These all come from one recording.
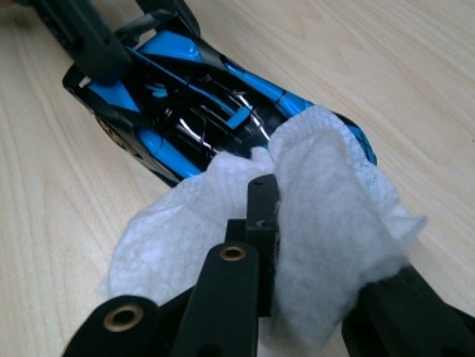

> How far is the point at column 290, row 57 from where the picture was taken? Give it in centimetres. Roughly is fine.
About 19 centimetres from the camera.
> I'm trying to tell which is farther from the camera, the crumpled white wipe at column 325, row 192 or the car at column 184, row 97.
Looks like the car.
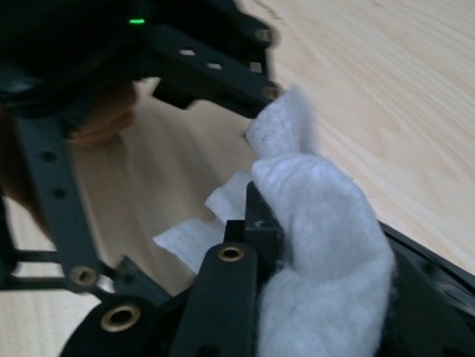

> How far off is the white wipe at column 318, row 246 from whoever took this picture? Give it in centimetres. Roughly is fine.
Approximately 7 centimetres.
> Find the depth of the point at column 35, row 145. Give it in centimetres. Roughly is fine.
About 9 centimetres from the camera.
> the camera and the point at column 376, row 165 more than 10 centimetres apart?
yes
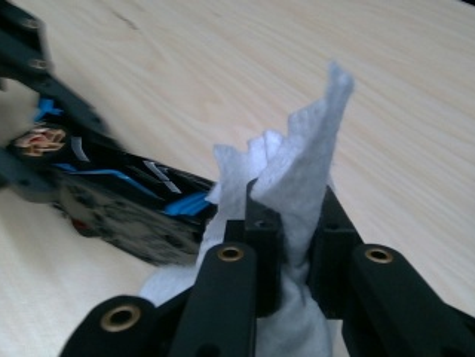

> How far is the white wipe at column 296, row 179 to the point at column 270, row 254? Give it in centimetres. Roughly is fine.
They're about 2 centimetres apart.
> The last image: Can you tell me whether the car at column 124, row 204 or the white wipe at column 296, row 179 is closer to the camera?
The white wipe is nearer.
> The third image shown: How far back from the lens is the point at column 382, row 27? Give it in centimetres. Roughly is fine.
That's 33 centimetres.
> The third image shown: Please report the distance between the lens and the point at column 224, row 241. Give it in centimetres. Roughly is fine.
8 centimetres.
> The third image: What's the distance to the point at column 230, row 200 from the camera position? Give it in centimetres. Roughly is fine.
It's 10 centimetres away.
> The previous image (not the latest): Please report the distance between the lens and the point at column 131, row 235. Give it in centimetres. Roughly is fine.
I'd estimate 16 centimetres.
